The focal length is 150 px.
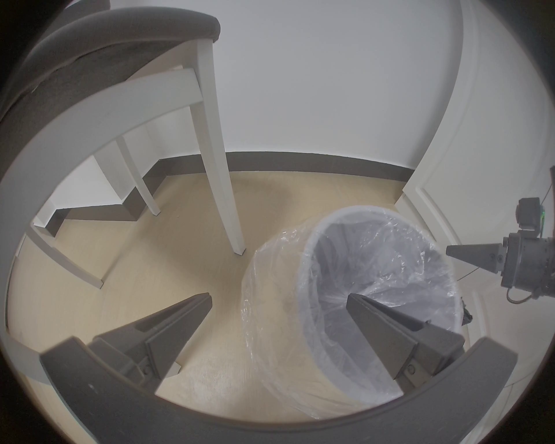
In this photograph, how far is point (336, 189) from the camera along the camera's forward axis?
60.0 cm

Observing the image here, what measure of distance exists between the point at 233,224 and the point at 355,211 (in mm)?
229

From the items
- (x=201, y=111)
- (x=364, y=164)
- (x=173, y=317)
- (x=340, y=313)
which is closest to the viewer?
(x=173, y=317)

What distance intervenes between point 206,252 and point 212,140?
12.45 inches

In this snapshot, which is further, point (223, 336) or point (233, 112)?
point (233, 112)

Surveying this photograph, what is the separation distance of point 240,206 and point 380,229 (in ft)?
1.40

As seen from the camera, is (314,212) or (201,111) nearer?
(201,111)

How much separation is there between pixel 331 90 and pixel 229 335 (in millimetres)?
776

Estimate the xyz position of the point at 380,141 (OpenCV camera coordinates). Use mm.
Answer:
(465, -365, 538)

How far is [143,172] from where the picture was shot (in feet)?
1.49

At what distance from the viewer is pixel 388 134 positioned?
0.51 meters

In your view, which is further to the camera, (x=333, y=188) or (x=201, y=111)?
(x=333, y=188)

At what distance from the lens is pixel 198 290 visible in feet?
1.07

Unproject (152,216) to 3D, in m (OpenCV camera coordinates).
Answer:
(-0.465, -0.022, 0.456)

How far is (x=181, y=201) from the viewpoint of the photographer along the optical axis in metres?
0.51

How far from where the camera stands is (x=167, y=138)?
0.48 m

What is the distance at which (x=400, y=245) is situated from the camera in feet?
0.64

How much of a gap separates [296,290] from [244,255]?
294 mm

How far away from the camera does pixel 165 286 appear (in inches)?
12.48

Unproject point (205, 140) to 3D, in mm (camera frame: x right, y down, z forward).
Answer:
(-91, -103, 164)

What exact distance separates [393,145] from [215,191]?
0.79m

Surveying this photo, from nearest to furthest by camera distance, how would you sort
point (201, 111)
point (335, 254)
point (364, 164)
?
point (201, 111) < point (335, 254) < point (364, 164)

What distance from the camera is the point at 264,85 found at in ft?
1.27
